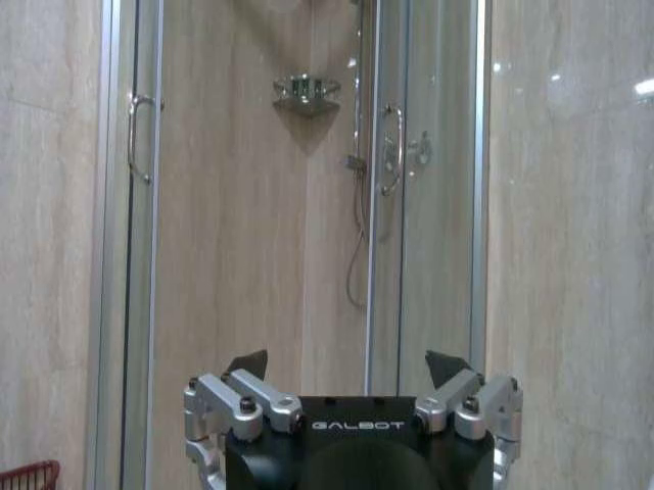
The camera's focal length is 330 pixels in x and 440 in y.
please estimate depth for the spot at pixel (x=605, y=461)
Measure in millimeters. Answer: I'd estimate 761 millimeters.
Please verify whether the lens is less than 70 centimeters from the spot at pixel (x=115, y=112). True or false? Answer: False
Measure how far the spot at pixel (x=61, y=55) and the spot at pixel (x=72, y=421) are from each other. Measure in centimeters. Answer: About 81.9 centimeters, straight-line.
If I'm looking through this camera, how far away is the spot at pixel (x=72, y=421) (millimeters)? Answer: The depth is 990 millimeters.
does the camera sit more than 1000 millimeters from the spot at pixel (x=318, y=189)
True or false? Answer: True
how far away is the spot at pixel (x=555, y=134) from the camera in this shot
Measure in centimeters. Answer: 86.3 centimeters or so.
